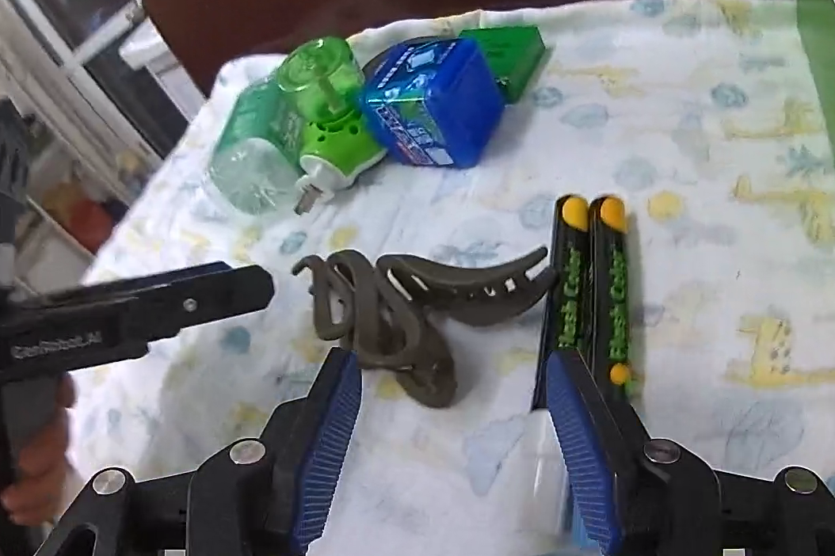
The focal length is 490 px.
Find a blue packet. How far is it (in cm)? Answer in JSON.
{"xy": [434, 100], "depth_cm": 22.7}
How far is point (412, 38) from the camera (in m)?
0.353
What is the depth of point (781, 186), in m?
0.179
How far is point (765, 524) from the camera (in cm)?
5.9
